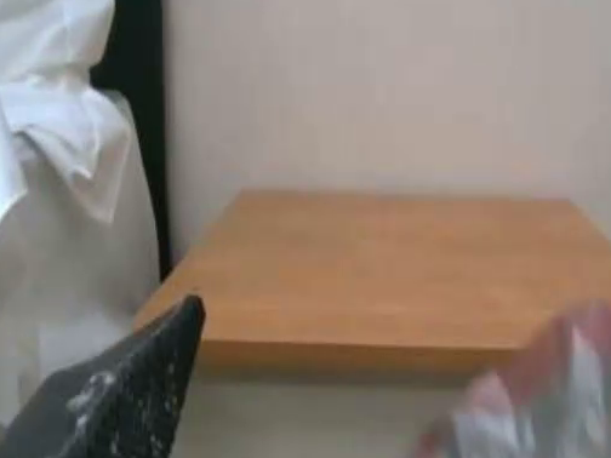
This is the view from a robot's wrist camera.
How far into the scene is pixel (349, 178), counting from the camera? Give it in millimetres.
718
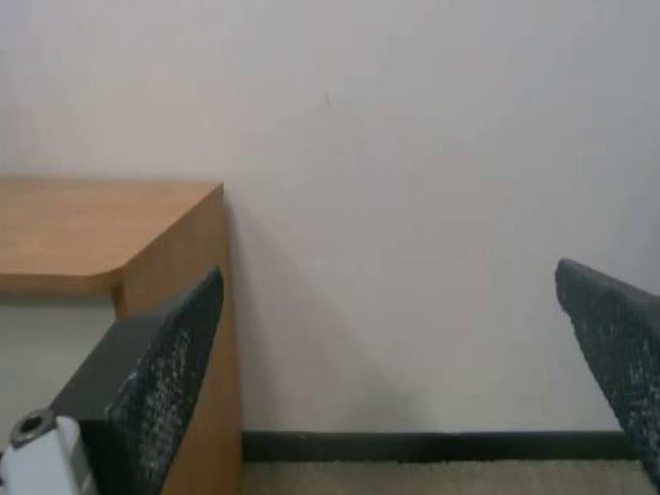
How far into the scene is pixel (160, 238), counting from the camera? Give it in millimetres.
480
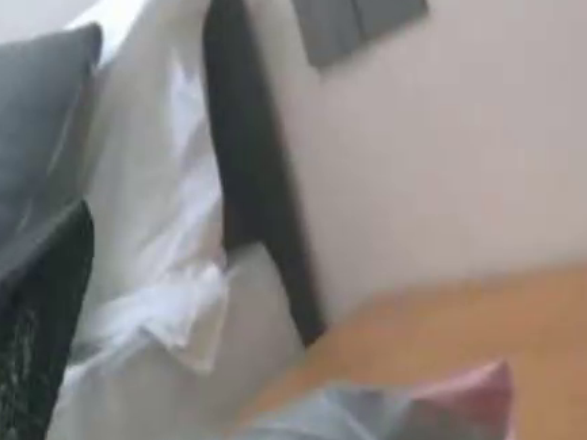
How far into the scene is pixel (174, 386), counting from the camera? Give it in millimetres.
732
